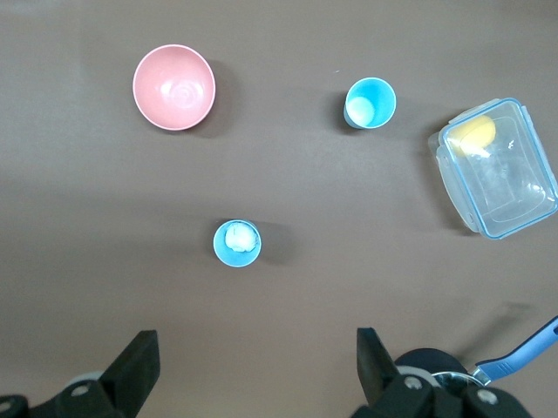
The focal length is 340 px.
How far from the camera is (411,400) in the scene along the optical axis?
0.10 m

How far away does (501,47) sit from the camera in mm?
571

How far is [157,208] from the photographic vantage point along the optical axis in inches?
24.32

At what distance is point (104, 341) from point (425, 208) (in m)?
0.66

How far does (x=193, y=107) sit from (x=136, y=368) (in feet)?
1.72

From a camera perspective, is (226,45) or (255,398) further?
(255,398)

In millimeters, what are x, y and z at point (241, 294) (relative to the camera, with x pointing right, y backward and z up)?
(-75, -632, -158)

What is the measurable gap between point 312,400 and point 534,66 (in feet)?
2.38

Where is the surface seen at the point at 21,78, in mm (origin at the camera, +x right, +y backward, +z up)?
(-464, -597, 235)

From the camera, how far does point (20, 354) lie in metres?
0.66

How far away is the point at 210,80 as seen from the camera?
1.807ft

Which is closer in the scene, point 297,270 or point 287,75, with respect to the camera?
point 287,75

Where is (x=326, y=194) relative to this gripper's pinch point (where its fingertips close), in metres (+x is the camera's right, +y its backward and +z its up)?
(0.092, -0.443, 0.088)

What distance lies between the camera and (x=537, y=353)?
0.54 metres

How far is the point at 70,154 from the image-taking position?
61.0cm

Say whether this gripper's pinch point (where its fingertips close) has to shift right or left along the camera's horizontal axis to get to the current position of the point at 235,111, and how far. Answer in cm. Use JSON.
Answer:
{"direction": "left", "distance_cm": 6.9}

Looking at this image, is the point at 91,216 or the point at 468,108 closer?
the point at 468,108

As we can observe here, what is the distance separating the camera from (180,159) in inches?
23.89

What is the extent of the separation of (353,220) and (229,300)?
274mm

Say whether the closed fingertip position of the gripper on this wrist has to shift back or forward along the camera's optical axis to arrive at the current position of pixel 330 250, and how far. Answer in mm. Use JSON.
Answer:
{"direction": "forward", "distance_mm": 454}

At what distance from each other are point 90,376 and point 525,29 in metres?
1.02

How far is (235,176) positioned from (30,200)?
386 millimetres

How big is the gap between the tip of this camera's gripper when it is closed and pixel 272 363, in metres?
0.54

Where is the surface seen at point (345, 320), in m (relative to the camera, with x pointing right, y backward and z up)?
(0.121, -0.633, -0.208)

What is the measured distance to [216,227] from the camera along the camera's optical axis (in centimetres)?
61.9
